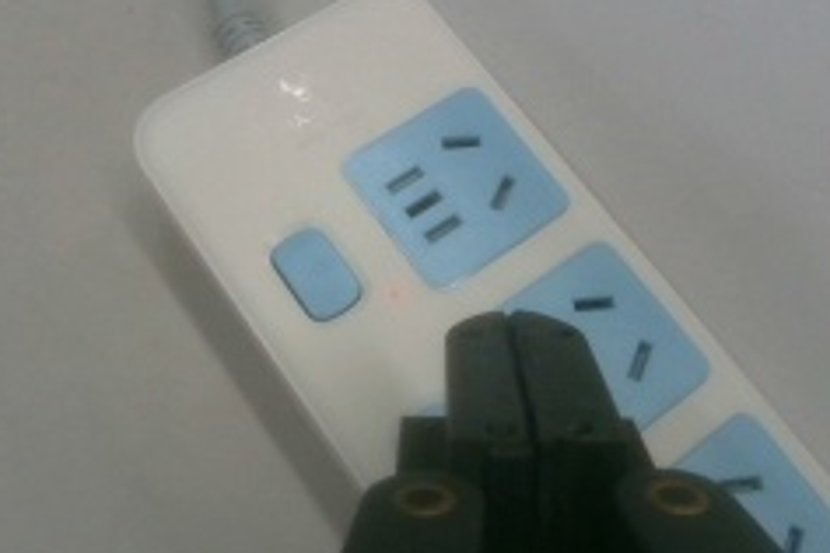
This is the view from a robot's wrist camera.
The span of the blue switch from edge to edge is 1.1 centimeters.
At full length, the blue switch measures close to 1.8 centimeters.
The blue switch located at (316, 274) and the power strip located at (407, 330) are 2.0 centimeters apart.
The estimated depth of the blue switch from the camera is 14.1 centimeters.
